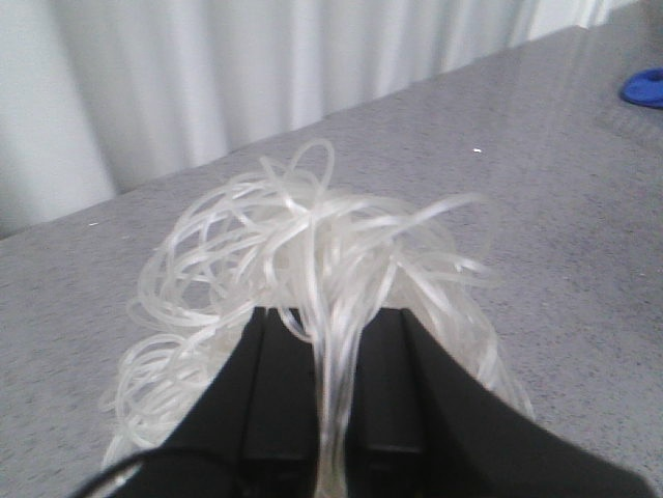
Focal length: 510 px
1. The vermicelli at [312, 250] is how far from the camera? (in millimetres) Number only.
116
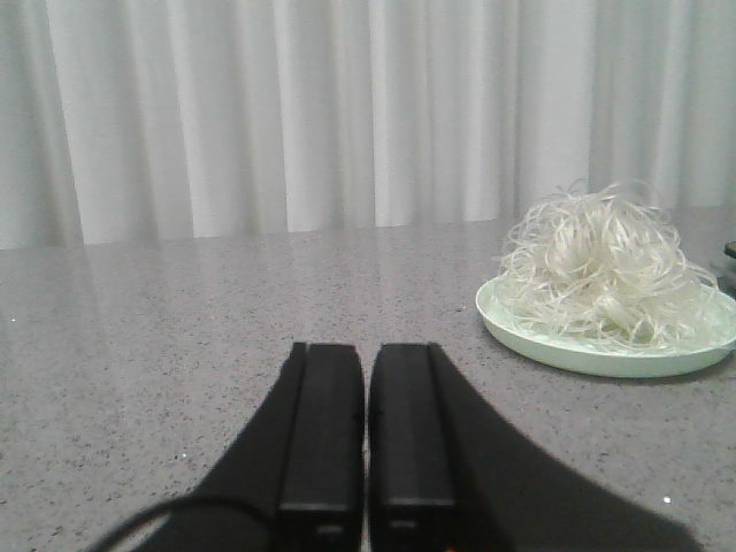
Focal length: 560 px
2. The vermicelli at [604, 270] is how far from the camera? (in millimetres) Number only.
378
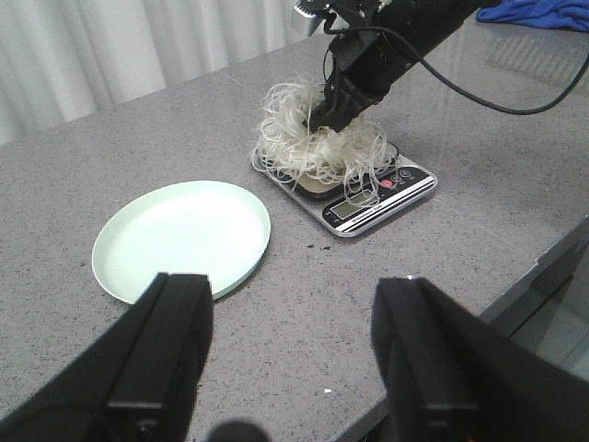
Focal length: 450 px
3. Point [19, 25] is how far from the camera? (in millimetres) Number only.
645
